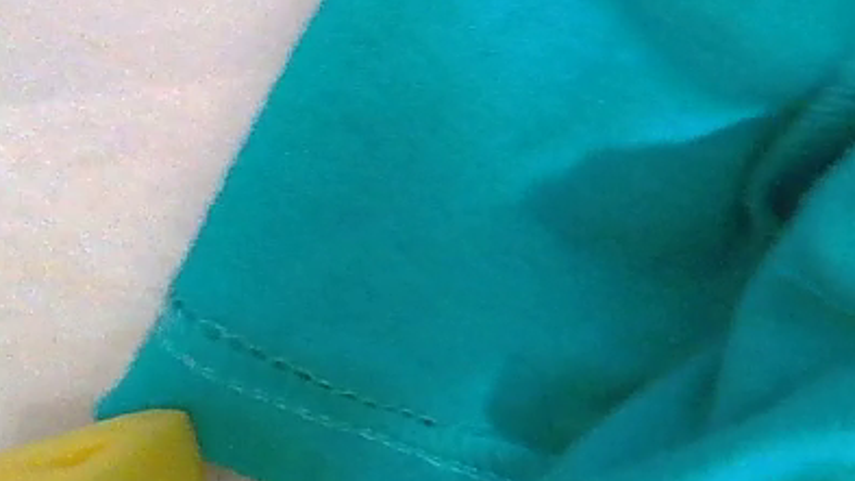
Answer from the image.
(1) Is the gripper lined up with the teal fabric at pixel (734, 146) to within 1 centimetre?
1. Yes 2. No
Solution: 2.
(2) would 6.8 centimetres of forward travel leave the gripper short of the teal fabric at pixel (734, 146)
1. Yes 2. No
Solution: 2.
